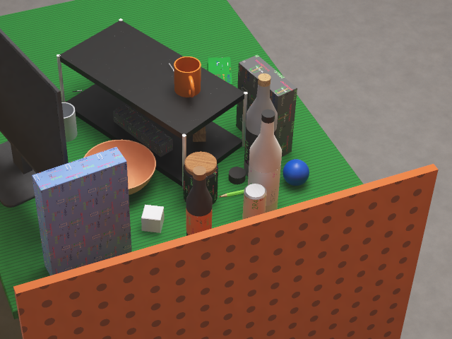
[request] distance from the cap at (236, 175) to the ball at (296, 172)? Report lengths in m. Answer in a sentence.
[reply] The real-world distance between the cap at (236, 175) and the ball at (296, 172) is approximately 0.15 metres.
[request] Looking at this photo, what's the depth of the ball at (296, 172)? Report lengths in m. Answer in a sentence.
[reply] In this image, the depth of the ball at (296, 172) is roughly 2.58 metres.
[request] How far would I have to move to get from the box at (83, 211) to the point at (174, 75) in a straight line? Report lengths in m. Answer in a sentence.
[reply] The box at (83, 211) and the point at (174, 75) are 0.53 metres apart.
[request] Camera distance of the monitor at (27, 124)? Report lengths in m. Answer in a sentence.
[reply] The distance from the camera to the monitor at (27, 124) is 2.40 metres.
